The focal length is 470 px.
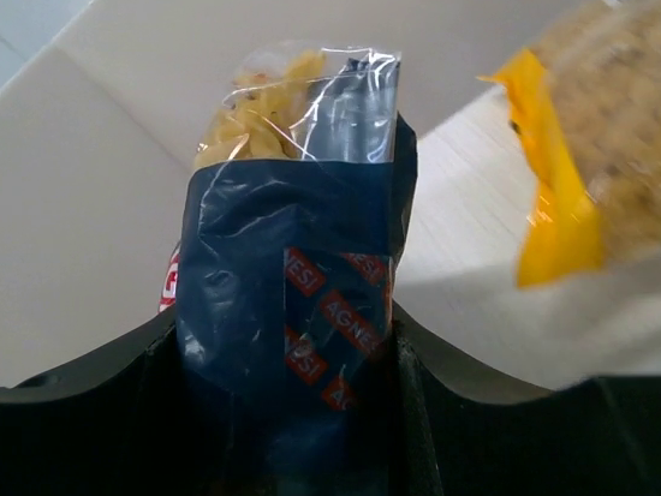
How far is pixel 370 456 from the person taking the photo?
94mm

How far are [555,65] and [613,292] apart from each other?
98 mm

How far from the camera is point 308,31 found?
16.56 inches

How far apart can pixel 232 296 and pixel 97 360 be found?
0.03 metres

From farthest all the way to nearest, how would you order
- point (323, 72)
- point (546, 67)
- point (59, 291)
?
point (59, 291) > point (546, 67) > point (323, 72)

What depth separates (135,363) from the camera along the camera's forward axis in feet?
0.27

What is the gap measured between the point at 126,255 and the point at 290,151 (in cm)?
39.9

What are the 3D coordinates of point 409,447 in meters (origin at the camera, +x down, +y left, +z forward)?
(0.035, -0.014, 0.084)

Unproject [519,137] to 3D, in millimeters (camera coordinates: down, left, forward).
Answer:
(-50, -85, 214)

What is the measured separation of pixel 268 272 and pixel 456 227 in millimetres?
188

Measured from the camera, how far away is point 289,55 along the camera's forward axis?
12.0 cm

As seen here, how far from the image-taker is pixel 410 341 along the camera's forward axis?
9.7 centimetres

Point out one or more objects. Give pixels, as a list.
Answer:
- clear bag (298,306)

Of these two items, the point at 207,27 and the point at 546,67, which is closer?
the point at 546,67

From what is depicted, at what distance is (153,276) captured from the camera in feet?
1.55

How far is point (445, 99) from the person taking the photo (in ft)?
1.51

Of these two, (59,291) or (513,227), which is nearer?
(513,227)

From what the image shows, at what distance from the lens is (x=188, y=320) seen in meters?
0.09
